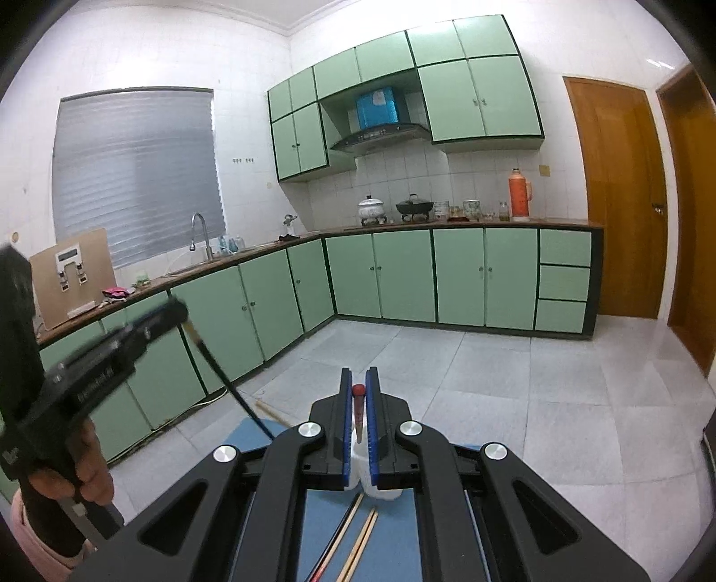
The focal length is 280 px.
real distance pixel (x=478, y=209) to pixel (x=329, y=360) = 1.45 metres
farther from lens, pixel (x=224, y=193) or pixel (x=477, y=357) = Pixel (x=224, y=193)
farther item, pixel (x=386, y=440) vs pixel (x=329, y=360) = Pixel (x=329, y=360)
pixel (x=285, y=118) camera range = 2.11 metres
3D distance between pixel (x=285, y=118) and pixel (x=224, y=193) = 0.95 metres
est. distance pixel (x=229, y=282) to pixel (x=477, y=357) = 1.59 metres
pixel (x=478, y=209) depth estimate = 1.67 metres
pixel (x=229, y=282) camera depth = 1.54 metres
